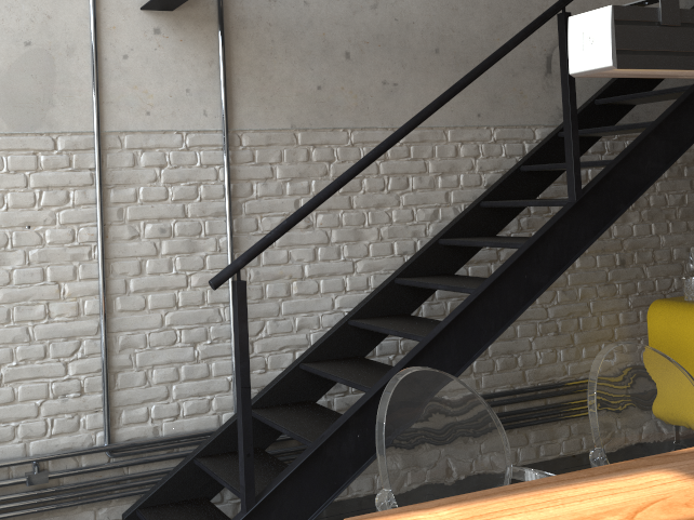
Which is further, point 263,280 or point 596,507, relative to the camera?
point 263,280

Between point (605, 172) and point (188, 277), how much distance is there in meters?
1.84

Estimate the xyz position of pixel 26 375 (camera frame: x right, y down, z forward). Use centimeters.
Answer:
(-130, 47, 392)

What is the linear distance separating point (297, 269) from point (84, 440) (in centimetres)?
117

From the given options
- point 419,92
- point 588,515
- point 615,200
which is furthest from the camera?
point 419,92

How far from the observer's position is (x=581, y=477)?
2329 mm

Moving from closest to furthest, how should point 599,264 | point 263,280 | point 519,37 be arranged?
point 519,37
point 263,280
point 599,264

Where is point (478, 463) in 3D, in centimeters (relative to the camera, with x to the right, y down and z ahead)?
(34, 52, 257)

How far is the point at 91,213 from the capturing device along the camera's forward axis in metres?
4.00

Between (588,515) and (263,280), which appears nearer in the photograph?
(588,515)

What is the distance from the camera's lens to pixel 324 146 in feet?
14.7

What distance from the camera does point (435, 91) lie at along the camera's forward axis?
4.73 metres

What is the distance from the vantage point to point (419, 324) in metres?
4.06

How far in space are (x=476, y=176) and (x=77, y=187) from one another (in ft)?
6.55

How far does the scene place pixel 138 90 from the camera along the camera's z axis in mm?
4061

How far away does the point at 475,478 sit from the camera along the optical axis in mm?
2565

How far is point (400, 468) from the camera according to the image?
8.09 ft

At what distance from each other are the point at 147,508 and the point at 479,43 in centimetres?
271

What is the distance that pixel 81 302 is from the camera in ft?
13.2

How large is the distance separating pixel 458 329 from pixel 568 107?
3.39 ft

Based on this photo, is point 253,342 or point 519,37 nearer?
point 519,37

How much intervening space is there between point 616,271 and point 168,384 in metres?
2.53

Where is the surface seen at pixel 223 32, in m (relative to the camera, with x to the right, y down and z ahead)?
(-0.55, -1.01, 4.18)
